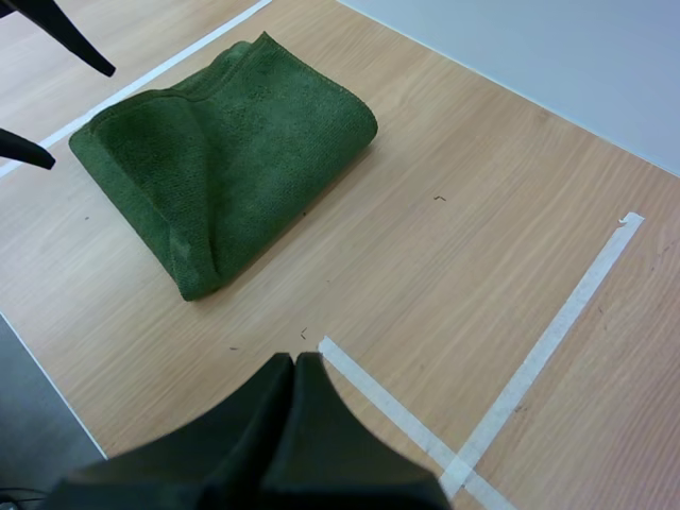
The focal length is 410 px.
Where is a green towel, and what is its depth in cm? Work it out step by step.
Location: (214, 159)
Endpoints: (131, 222), (323, 77)
Size in the image = √((323 − 131)² + (222 − 77)²) = 241 px
Real size ≈ 19.6 cm
Depth = focal length × real size ÷ size in the image = 410 × 19.6 ÷ 241 = 33.3 cm
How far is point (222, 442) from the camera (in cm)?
6.4
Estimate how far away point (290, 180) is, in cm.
31.3
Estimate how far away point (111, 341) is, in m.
0.294
